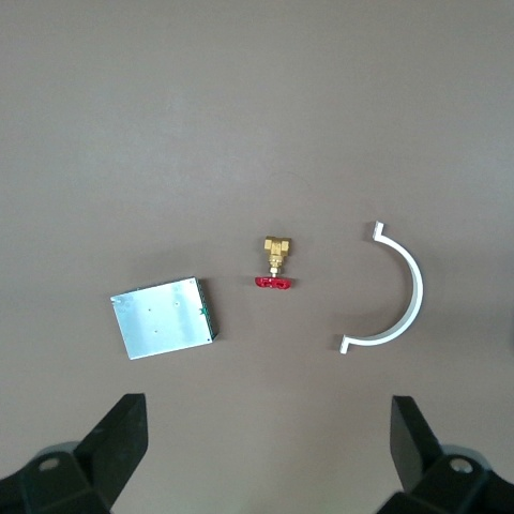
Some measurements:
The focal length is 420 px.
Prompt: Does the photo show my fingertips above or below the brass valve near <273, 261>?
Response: Below.

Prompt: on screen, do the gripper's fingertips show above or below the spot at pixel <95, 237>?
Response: Below.

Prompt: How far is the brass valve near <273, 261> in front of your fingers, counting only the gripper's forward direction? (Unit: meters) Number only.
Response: 0.431

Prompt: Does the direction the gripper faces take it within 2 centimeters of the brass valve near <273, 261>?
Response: No.

